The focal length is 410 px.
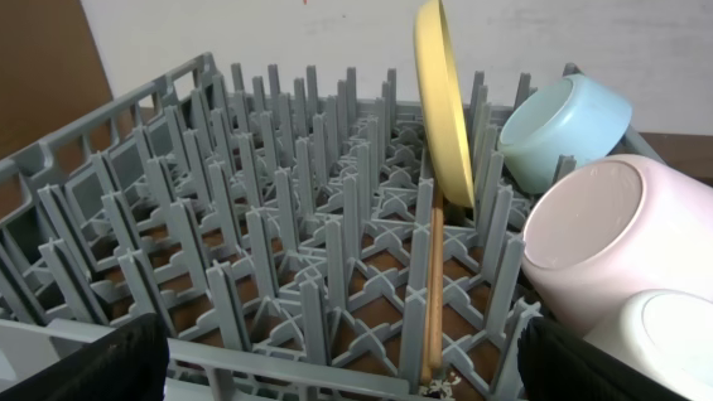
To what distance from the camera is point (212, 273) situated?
0.217 m

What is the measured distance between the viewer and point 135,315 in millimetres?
288

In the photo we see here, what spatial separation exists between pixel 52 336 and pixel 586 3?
600 mm

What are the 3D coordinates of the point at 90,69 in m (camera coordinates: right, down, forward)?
(-0.413, -0.202, 0.614)

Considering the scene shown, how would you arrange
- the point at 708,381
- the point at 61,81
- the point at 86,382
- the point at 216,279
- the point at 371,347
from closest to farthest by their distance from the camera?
the point at 86,382 → the point at 708,381 → the point at 216,279 → the point at 371,347 → the point at 61,81

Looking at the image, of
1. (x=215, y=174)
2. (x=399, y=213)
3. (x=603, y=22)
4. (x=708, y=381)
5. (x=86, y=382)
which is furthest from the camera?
(x=603, y=22)

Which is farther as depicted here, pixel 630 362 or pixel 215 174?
pixel 215 174

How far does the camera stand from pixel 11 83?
0.502 meters

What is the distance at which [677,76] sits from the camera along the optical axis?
52.2cm

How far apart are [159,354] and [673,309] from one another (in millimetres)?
201

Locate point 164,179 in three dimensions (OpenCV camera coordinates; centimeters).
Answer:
(-17.1, -1.9, 35.8)

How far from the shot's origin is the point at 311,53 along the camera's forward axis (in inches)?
22.82

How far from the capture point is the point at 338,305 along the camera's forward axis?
292mm

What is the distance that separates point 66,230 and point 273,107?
0.322m

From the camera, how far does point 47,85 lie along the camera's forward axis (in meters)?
0.547

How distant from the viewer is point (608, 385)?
0.220ft

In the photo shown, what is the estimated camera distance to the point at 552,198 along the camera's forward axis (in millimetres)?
281

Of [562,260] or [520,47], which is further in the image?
[520,47]

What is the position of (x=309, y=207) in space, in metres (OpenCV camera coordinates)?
(-0.044, 0.006, 0.383)

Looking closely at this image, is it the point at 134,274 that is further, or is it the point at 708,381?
the point at 134,274

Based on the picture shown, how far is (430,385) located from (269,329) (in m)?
0.114

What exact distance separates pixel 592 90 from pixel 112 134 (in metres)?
0.454

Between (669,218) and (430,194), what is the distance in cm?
13.6
